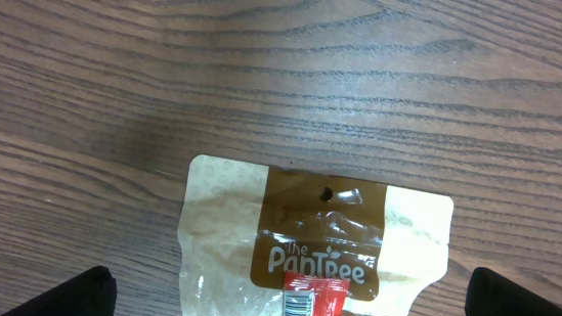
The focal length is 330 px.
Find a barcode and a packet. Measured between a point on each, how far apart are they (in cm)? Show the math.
Barcode: pixel (298, 300), depth ≈ 17.2 cm
Packet: pixel (272, 222), depth ≈ 18.1 cm
Difference in the image plane ≈ 4.1 cm
Depth difference = 18.1 - 17.2 = 0.9 cm
Distance = √(difference in the image plane² + depth difference²) = √(4.1² + 0.9²) = 4.2 cm
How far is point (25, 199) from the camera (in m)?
0.19
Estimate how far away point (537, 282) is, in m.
0.22
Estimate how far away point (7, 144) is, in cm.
17.9
